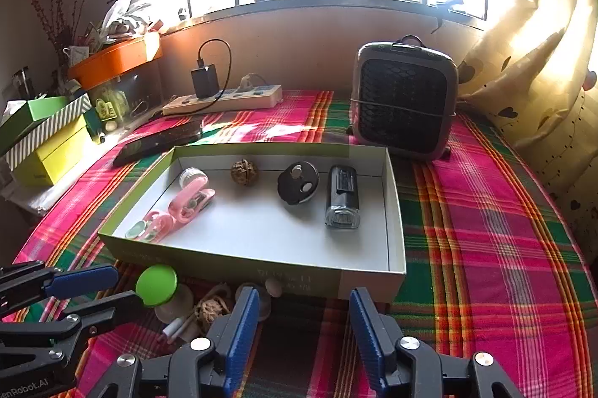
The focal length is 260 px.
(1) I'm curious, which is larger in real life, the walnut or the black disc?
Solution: the black disc
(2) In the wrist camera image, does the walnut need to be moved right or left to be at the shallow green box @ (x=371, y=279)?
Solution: right
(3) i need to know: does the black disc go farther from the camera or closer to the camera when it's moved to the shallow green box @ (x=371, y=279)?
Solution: closer
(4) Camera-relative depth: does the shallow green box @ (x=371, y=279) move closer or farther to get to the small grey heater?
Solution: farther
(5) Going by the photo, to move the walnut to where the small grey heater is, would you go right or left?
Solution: right
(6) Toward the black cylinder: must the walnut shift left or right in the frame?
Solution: right
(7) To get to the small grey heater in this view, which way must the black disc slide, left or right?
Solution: right
